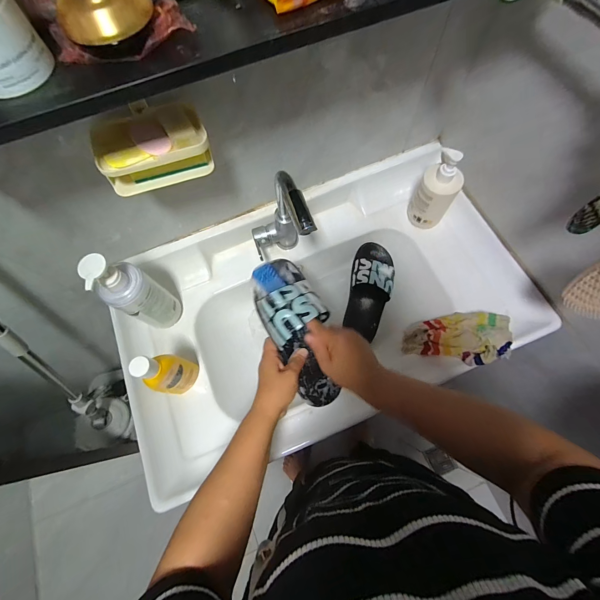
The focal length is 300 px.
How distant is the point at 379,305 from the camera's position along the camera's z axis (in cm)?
71.9

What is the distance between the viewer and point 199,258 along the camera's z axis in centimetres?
68.4

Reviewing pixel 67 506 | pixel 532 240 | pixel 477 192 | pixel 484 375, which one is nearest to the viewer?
pixel 532 240

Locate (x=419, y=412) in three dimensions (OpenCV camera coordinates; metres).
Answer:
(0.153, 0.144, 0.389)

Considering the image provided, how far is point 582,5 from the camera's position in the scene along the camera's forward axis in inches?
13.79

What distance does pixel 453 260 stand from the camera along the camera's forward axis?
2.220 ft

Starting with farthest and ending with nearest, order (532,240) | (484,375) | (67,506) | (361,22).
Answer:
(67,506) → (484,375) → (532,240) → (361,22)

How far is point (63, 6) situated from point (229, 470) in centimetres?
47.8

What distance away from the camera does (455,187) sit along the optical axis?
0.598 m

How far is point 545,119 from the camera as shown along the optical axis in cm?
48.9

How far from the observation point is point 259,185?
0.611 m

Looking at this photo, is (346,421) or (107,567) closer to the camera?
(346,421)

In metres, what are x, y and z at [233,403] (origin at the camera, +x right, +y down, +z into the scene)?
(-0.137, 0.214, 0.630)

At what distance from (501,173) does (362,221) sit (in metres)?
0.286

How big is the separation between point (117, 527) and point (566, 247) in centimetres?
194.4

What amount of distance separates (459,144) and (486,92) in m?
0.105

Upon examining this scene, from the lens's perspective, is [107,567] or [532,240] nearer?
[532,240]

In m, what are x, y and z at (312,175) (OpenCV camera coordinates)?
(0.027, -0.264, 0.648)

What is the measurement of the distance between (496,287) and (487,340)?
0.144 m

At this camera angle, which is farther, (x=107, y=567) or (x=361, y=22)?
(x=107, y=567)

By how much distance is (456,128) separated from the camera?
2.073 ft

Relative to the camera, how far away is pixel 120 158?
36.8cm

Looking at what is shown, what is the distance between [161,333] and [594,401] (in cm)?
88.7
